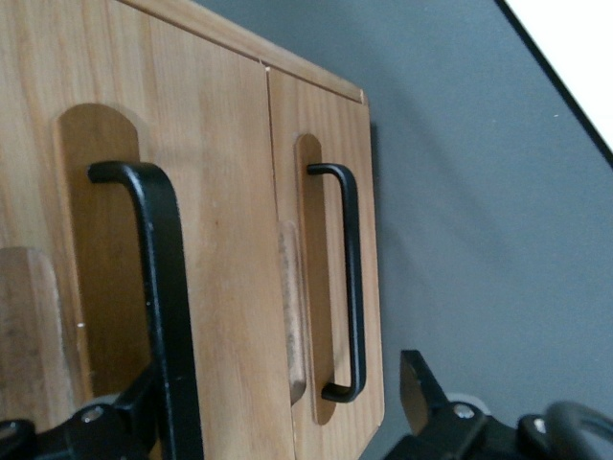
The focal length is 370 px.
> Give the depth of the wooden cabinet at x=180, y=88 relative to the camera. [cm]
approximately 16.5 cm
